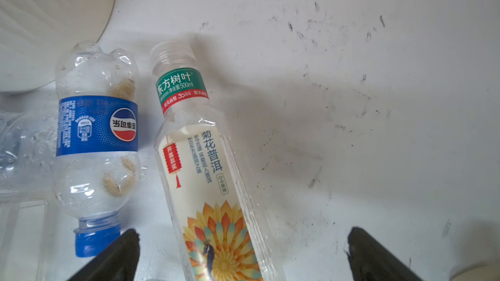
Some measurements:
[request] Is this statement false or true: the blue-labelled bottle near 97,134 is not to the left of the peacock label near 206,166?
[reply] false
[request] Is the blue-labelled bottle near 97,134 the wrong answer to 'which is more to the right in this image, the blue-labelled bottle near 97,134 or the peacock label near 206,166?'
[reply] yes
